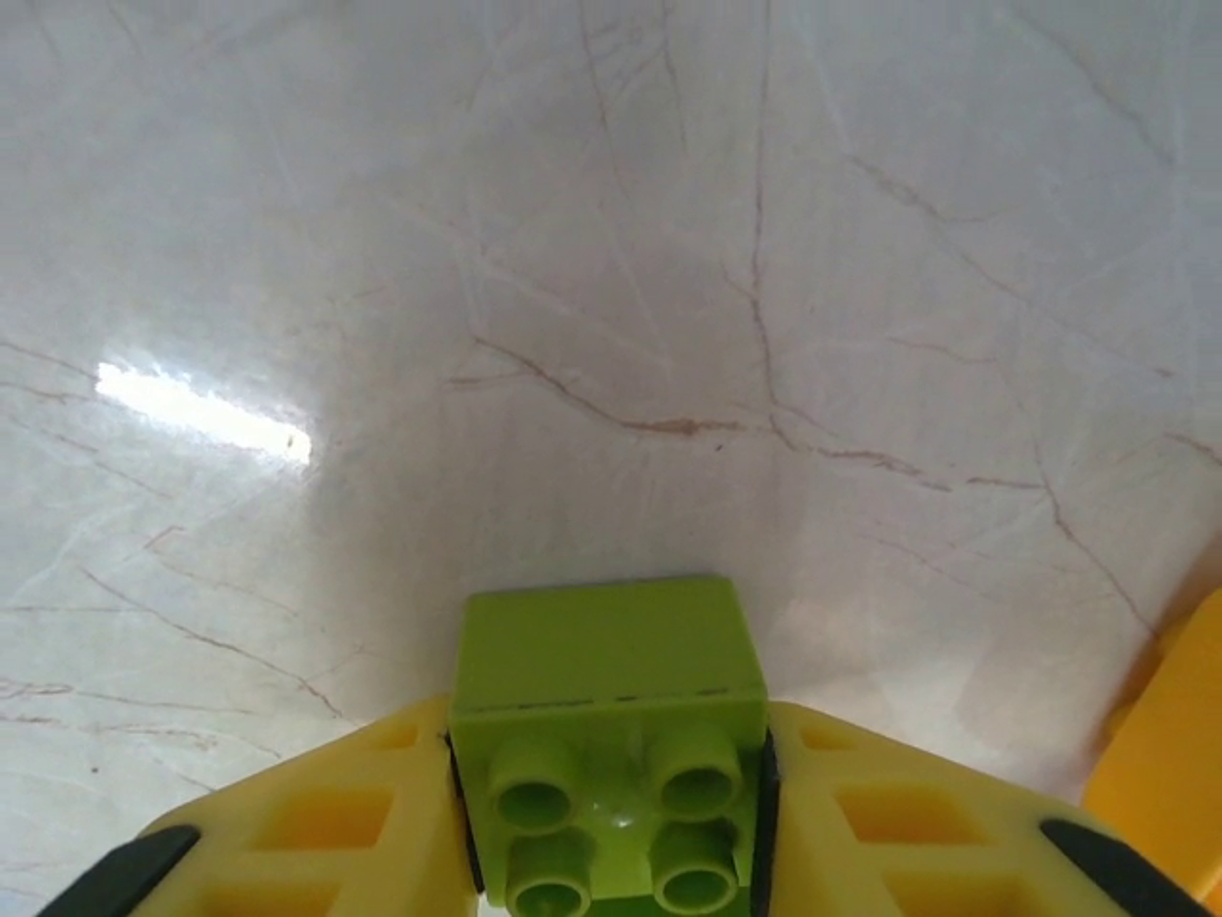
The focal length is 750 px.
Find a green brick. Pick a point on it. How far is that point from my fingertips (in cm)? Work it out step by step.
Where the fingertips would meet: at (614, 744), depth ≈ 9.3 cm
Green brick: at (608, 711), depth ≈ 7.3 cm
Ahead = object depth − fingertip depth = 7.3 − 9.3 = -2.0 cm
Right of the fingertips ≈ -0.1 cm
Down from the fingertips ≈ -1.1 cm
Total distance = √(ahead² + right² + down²) = √((-2.0)² + (-0.1)² + (-1.1)²) = 2.3 cm
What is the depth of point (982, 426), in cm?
8.4
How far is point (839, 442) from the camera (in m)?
0.083
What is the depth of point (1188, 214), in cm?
7.4
